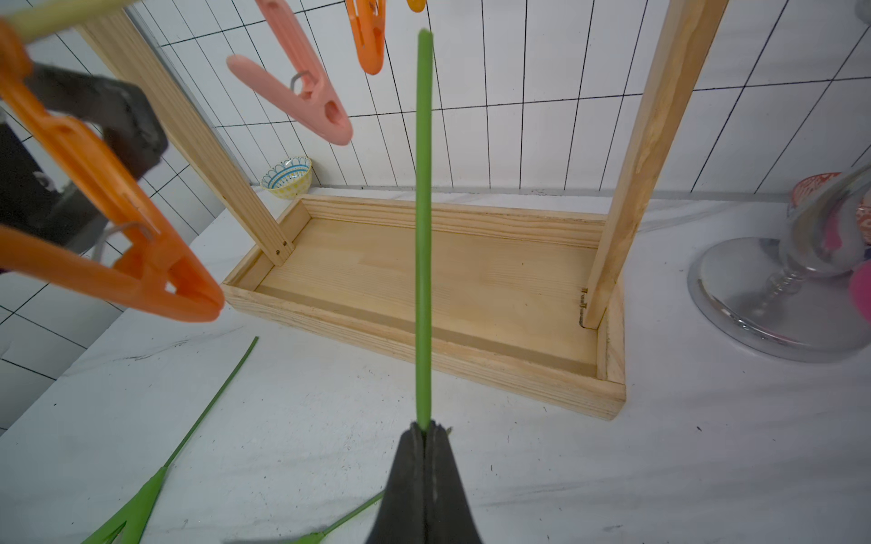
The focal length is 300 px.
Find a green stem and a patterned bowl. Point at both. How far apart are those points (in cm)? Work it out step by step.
Green stem: at (170, 459), depth ≈ 38.4 cm
Patterned bowl: at (286, 180), depth ≈ 71.6 cm
Offset in the image plane ≈ 42.3 cm
Depth offset = 71.6 − 38.4 = 33.2 cm
Total distance = √(offset in the image plane² + depth offset²) = √(42.3² + 33.2²) = 53.8 cm
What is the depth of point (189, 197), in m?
0.732
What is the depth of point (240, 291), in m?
0.473
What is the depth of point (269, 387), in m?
0.419
